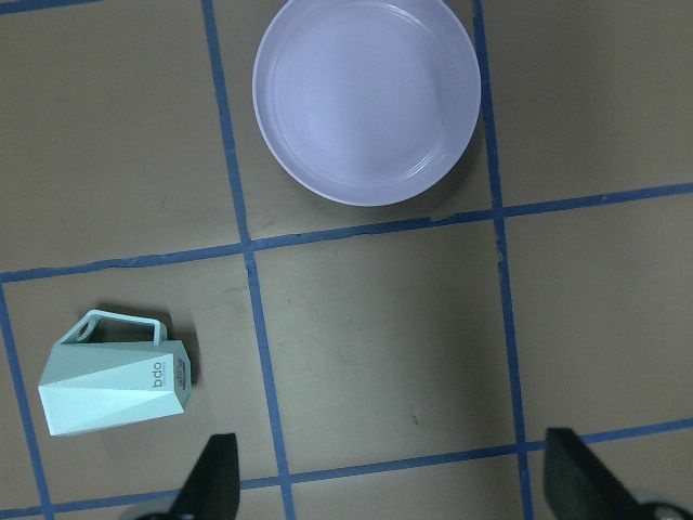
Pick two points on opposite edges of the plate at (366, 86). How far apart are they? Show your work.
Real size ≈ 19.8 cm
Opposite edges: (253, 102), (479, 102)
Size in pixels = 479 − 253 = 226 px
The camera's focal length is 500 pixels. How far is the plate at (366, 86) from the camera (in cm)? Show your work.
Distance = focal length × real size / size in pixels = 500 × 19.8 / 226 = 43.8 cm
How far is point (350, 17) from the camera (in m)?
0.446
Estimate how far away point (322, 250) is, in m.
0.479
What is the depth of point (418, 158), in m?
0.461
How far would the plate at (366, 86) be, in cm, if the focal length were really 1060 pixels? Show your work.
Distance = focal length × real size / size in pixels = 1060 × 19.8 / 226 = 92.9 cm
